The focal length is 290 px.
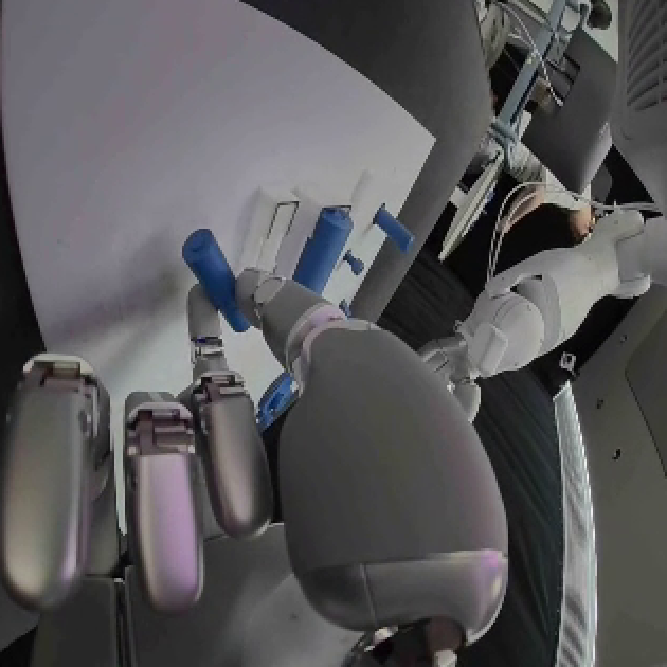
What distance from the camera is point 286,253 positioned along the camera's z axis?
0.176 metres

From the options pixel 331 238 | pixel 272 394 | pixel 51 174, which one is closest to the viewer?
pixel 51 174

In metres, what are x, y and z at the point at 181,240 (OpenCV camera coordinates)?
(-0.068, -0.036, 0.114)

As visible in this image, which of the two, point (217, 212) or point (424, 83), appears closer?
point (217, 212)

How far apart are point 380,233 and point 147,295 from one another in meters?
0.290

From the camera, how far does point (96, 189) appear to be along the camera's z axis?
6.8 cm

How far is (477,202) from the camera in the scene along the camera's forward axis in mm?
1558

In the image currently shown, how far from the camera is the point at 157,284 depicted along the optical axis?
0.115 m

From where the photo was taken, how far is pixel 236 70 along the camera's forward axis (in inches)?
3.55

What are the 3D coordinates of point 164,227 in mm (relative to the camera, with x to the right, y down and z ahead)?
(-69, -38, 103)

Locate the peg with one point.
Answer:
(214, 276)

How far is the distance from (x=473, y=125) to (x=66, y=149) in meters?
0.583

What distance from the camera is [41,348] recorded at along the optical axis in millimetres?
75

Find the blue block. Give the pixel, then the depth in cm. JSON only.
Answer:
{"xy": [327, 246], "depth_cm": 18.0}

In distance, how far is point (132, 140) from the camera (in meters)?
0.071

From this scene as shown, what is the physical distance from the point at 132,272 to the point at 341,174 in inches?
6.09

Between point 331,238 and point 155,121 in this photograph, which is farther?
point 331,238

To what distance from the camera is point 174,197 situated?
0.100m

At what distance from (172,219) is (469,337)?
1.321 feet
